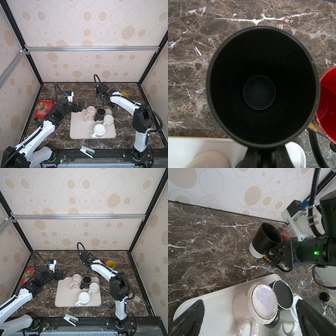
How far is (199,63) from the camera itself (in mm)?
246

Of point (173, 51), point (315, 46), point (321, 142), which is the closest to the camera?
point (321, 142)

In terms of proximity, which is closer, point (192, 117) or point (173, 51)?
point (192, 117)

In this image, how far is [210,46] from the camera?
249mm

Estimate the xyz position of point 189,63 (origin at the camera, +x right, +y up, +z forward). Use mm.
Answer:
(-143, 46, 248)

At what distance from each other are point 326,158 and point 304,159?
0.062 metres

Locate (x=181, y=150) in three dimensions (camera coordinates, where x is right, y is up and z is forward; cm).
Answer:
(-14.2, -12.8, 22.1)

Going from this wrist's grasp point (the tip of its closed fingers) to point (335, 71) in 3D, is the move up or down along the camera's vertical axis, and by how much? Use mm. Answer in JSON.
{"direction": "up", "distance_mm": 67}

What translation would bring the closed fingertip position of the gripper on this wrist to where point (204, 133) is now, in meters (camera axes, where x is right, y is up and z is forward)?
(-0.115, -0.051, 0.131)

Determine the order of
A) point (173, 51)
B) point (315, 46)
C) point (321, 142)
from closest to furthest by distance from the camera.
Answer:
point (321, 142) → point (315, 46) → point (173, 51)

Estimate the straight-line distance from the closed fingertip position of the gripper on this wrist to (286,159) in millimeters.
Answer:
36

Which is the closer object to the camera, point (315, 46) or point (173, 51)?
point (315, 46)

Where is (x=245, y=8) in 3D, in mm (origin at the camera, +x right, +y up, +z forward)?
(-15, 191, 256)

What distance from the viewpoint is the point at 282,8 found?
0.249 metres

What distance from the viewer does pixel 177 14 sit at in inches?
10.45

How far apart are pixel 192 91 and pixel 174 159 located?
130mm

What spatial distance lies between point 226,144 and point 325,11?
41.6 centimetres

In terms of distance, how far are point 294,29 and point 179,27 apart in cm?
29.1

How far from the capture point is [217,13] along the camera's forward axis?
25.9cm

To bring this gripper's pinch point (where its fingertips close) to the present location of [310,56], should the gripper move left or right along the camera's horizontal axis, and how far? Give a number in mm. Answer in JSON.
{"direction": "right", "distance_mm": 34}

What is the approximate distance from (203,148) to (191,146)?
0.079 ft

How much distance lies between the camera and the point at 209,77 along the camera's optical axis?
0.238 feet

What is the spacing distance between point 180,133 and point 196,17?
0.259 meters

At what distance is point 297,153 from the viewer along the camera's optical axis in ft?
0.649

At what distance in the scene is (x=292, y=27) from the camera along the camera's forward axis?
24.1 cm

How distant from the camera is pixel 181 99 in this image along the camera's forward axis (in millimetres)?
238

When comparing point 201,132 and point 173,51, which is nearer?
point 201,132
